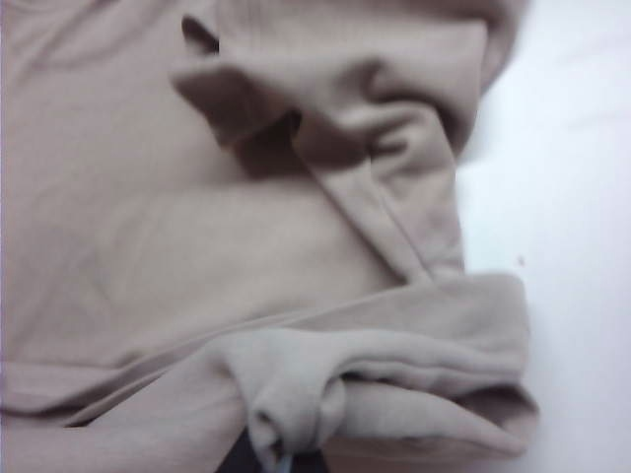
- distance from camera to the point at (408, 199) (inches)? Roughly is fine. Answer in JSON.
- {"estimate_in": 8}
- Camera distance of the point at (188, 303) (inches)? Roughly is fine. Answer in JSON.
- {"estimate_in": 10}
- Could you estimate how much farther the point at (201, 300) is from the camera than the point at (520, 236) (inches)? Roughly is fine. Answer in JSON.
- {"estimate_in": 2}
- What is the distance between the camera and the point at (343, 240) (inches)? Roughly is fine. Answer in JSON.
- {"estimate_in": 9}
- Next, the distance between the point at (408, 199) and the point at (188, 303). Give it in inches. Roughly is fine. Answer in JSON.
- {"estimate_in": 5}
